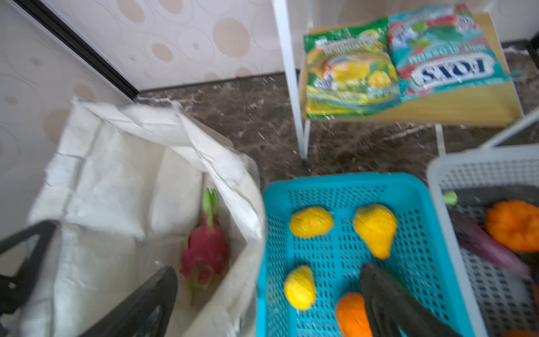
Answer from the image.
Estimate the sideways and vertical offset of the teal packet near (442, 52) from the gripper's line of sight.
(A) 246 mm left / 103 mm up (B) 246 mm right / 103 mm up (C) 246 mm left / 103 mm down (D) 246 mm right / 103 mm down

B

Estimate the sideways and vertical offset of the green packet near (350, 69) from the gripper's line of sight.
(A) 123 mm right / 83 mm down (B) 123 mm left / 83 mm up (C) 123 mm right / 83 mm up (D) 123 mm left / 83 mm down

C

Estimate the sideways and vertical offset of the orange from the gripper's line of sight.
(A) 124 mm left / 229 mm down (B) 124 mm right / 229 mm down (C) 124 mm right / 229 mm up (D) 124 mm left / 229 mm up

B

How far forward along the gripper's pointing direction does the bag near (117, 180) sit relative to the gripper's fingertips?
(A) 110 mm (B) 188 mm

B

Along the gripper's forward direction, how far do the fingertips have left to the eggplant?
(A) 290 mm (B) 607 mm (C) 139 mm (D) 1269 mm

C

Looking at the image, is the teal basket near (336, 181) situated on the gripper's left or right?
(A) right (B) left

A

How long is a straight line from the fingertips to the white basket near (437, 172)?
(A) 846 mm (B) 329 mm (C) 205 mm (D) 528 mm

B

Fingertips to the pink dragon fruit, what's the distance?
(A) 579 mm (B) 281 mm (C) 403 mm

B

